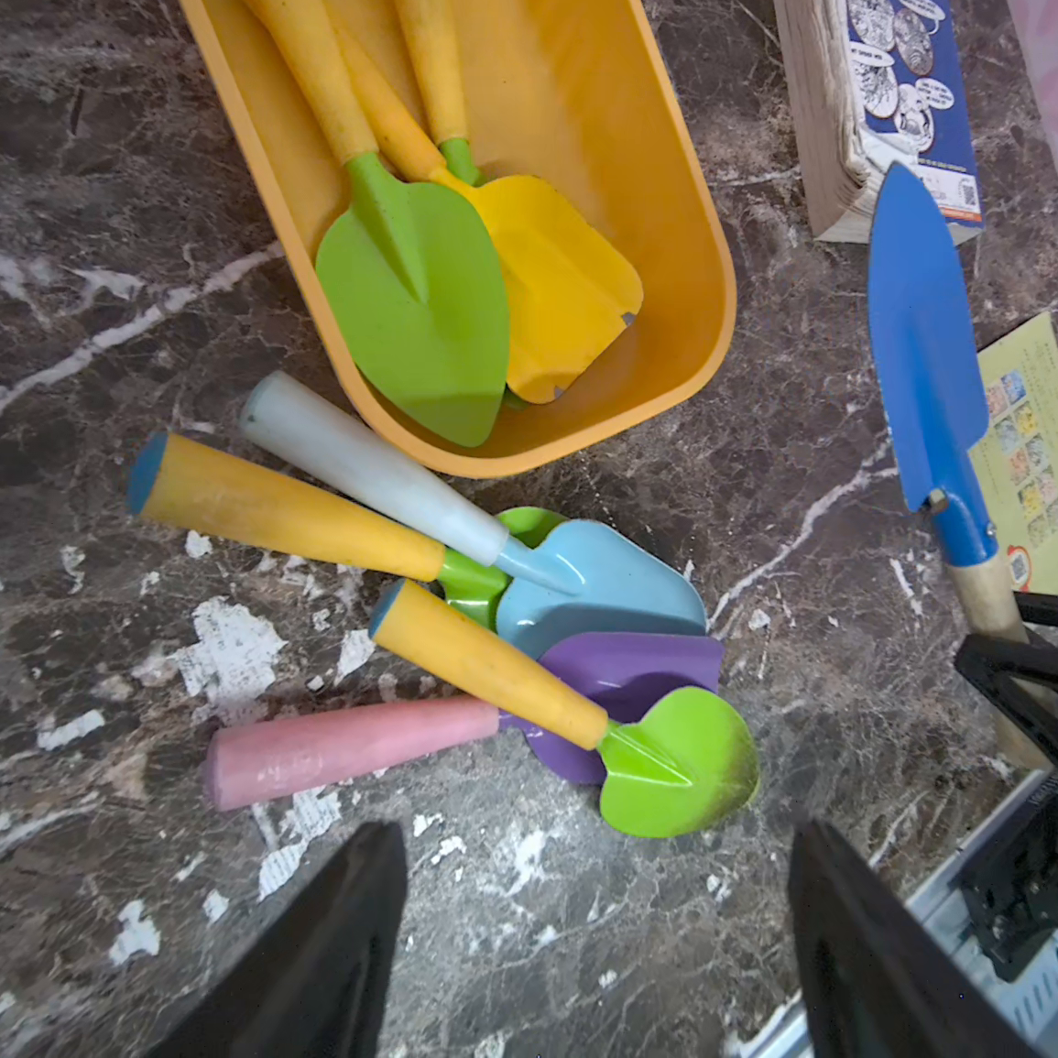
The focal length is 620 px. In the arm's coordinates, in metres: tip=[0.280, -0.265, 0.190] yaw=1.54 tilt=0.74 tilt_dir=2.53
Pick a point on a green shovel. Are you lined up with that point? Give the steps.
Green shovel: pixel (405, 254)
Spot straight below the gripper: (407, 697)
Error right in the image ≈ -0.008 m
Error up in the image ≈ 0.167 m
Image right, in the arm's axes = (cos(yaw), sin(yaw)) = (cos(1.54), sin(1.54)) = (0.031, 1.000)
Image up, in the arm's axes = (-sin(yaw), cos(yaw)) = (-1.000, 0.031)
Move = error right × image right + error up × image up = -0.008 × (0.031, 1.000) + 0.167 × (-1.000, 0.031) = (-0.167, -0.003) m
New position = tip + move = (0.280, -0.265) + (-0.167, -0.003) = (0.113, -0.268) m
Length of the move = √((-0.167)² + (-0.003)²) = 0.167 m
Lined up (within 0.02 m)? 0.167 ≥ 0.02, so no
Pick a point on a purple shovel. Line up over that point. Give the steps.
Purple shovel: pixel (277, 758)
Spot straight below the gripper: (407, 697)
Error right in the image ≈ -0.045 m
Error up in the image ≈ -0.014 m
Image right, in the arm's axes = (cos(yaw), sin(yaw)) = (cos(1.54), sin(1.54)) = (0.031, 1.000)
Image up, in the arm's axes = (-sin(yaw), cos(yaw)) = (-1.000, 0.031)
Move = error right × image right + error up × image up = -0.045 × (0.031, 1.000) + (-0.014) × (-1.000, 0.031) = (0.013, -0.045) m
New position = tip + move = (0.280, -0.265) + (0.013, -0.045) = (0.293, -0.310) m
Length of the move = √(0.013² + (-0.045)²) = 0.047 m
Lined up already (within 0.02 m)? 0.047 ≥ 0.02, so no
